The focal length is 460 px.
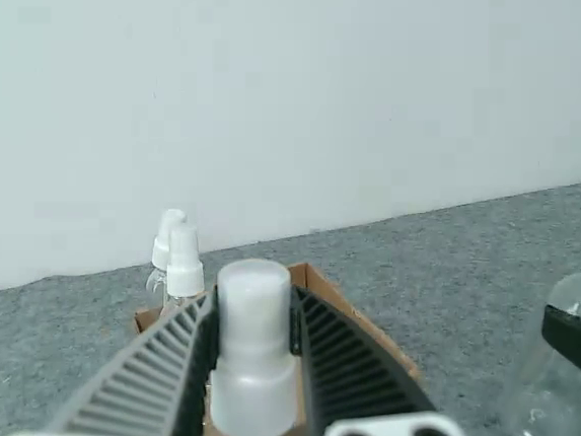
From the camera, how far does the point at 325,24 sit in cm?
47.1

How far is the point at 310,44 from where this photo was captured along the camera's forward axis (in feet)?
1.56

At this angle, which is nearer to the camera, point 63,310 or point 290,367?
point 290,367

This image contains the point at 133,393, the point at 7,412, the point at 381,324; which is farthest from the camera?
the point at 381,324

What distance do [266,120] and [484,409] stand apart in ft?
1.10

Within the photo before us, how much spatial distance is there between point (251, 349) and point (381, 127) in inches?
18.06

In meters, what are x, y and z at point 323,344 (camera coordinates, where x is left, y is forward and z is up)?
(-0.008, 0.104, -0.029)

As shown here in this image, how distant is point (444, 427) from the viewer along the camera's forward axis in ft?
0.24

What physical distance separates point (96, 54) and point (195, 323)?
390 millimetres

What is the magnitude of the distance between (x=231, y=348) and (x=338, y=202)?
45.7 cm

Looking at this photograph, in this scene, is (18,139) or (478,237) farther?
(478,237)

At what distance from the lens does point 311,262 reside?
51.3 cm

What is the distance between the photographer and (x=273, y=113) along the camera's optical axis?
0.49 meters

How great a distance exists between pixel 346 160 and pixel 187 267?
31.7 cm

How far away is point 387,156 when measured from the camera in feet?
1.85

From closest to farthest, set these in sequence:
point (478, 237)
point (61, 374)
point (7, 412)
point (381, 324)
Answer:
1. point (7, 412)
2. point (61, 374)
3. point (381, 324)
4. point (478, 237)

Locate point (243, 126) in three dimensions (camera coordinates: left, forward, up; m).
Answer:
(0.050, 0.491, 0.099)

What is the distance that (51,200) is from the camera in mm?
461

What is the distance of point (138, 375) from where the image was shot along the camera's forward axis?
0.291ft

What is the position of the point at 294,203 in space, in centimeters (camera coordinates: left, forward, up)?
(-0.5, 55.2, 1.8)

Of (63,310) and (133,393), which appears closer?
(133,393)

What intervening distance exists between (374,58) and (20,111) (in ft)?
1.18

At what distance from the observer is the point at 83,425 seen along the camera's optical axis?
76 millimetres
